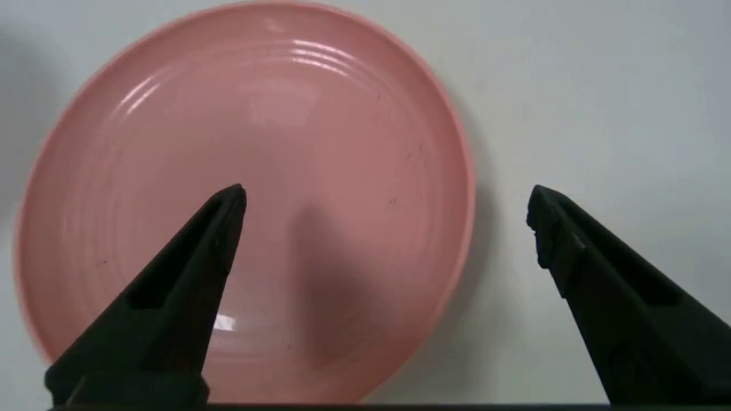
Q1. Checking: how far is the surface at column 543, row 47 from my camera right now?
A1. 6.5 inches

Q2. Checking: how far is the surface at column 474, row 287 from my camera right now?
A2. 5.4 inches

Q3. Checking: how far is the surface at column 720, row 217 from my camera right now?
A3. 5.3 inches

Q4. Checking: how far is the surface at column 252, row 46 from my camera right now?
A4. 7.1 inches

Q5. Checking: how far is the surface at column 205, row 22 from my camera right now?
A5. 6.7 inches

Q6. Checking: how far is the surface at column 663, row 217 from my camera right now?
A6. 5.4 inches

